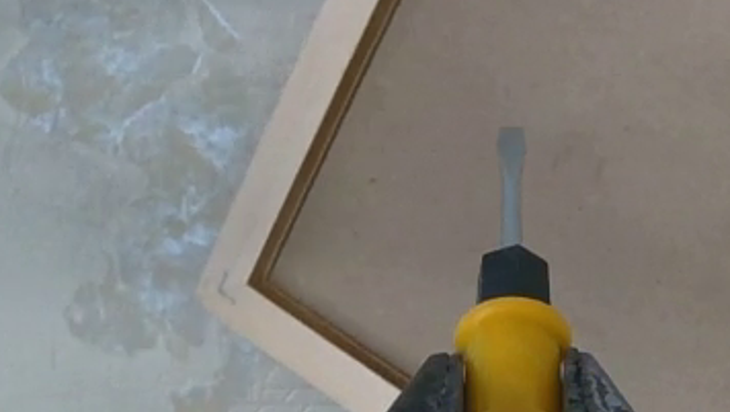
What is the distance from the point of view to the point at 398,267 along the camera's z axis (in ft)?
0.838

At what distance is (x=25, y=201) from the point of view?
332 mm

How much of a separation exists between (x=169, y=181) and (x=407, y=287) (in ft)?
0.308

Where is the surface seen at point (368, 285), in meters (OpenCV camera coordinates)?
(0.002, 0.023, 0.260)

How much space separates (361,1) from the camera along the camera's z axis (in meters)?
0.245

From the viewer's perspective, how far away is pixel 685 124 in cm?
21.5

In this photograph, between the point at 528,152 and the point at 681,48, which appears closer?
the point at 681,48

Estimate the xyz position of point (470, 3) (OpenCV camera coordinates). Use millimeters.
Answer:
(29, -55, 240)

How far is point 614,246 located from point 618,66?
47mm

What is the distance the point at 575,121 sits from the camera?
9.00 inches

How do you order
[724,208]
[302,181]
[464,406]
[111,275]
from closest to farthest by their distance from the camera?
[464,406] → [724,208] → [302,181] → [111,275]

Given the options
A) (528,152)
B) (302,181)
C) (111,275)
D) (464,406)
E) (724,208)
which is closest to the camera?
(464,406)

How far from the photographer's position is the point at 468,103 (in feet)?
0.796

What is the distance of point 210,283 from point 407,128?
7.5 cm

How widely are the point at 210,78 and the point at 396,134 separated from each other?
0.072 metres

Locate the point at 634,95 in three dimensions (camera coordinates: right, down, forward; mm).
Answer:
(69, -28, 221)

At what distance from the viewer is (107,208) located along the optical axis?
1.036ft

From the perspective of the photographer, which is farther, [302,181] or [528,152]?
[302,181]

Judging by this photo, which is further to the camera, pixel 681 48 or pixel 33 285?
pixel 33 285

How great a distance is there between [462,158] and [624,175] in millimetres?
45

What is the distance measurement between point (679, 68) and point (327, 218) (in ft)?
0.358

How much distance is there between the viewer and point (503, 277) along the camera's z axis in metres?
0.148

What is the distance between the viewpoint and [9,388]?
34.3cm
